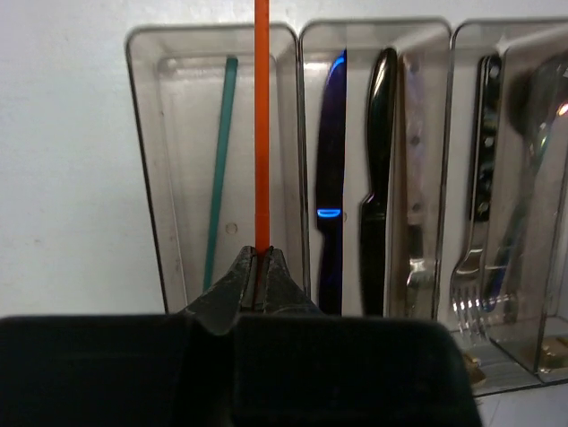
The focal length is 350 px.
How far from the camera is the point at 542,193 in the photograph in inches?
10.89

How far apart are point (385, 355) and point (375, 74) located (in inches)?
8.94

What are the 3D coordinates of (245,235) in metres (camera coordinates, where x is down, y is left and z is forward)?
(0.015, 0.027, 0.246)

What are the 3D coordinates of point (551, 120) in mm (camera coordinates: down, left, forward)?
(-63, -182, 241)

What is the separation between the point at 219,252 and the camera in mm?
246

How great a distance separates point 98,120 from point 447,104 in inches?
9.07

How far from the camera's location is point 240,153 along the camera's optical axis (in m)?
0.23

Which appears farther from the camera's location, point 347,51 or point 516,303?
point 516,303

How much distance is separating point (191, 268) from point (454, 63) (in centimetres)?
22.9

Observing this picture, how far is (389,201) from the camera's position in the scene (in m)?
0.26

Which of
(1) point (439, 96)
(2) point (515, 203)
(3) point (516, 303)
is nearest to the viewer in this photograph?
(1) point (439, 96)

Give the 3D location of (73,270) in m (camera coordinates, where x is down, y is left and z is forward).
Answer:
(0.038, 0.143, 0.232)

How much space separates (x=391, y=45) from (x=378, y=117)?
0.152ft

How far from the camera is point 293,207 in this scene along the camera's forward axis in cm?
24.6

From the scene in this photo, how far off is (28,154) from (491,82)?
0.998 ft

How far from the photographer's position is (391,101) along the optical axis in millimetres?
232

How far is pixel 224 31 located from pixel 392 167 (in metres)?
0.14

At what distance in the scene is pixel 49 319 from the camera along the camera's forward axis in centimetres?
3.4

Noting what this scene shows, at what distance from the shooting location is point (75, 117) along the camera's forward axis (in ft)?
0.69

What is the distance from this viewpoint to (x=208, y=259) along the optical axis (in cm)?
24.6

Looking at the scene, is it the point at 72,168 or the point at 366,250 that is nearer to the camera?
the point at 72,168

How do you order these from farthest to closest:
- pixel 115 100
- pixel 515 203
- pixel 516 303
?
pixel 516 303 → pixel 515 203 → pixel 115 100

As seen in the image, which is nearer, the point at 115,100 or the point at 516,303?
the point at 115,100
